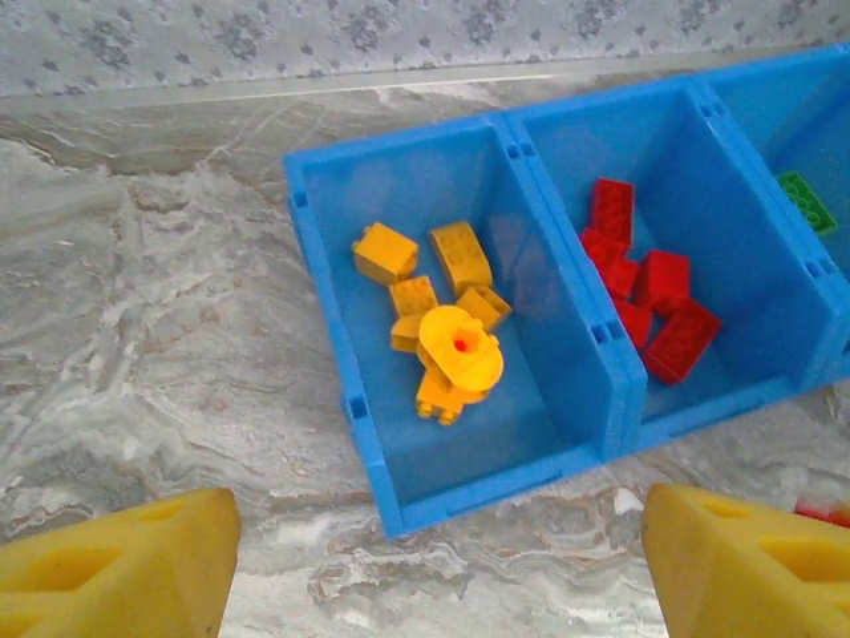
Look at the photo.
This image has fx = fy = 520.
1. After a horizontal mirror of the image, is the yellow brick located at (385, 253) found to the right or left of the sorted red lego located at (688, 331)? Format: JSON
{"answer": "right"}
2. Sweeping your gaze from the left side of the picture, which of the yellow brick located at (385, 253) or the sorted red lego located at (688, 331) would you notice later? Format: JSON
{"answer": "the sorted red lego"}
